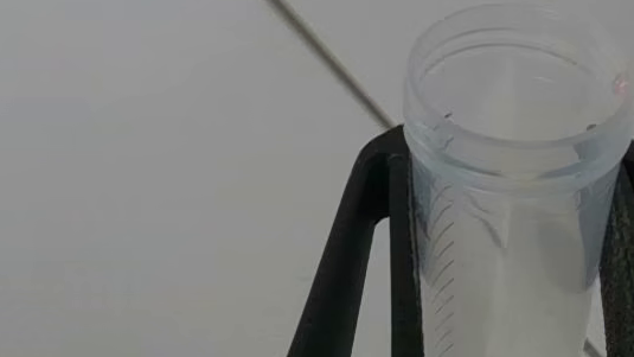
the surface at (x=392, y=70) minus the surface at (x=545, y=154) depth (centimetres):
22
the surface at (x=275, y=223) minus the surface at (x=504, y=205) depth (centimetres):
24
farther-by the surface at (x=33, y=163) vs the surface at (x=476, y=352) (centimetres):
22
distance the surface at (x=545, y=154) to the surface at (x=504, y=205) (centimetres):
1
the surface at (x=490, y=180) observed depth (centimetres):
10
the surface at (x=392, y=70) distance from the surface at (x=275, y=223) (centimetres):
9
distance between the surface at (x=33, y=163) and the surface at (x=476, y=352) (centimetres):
27
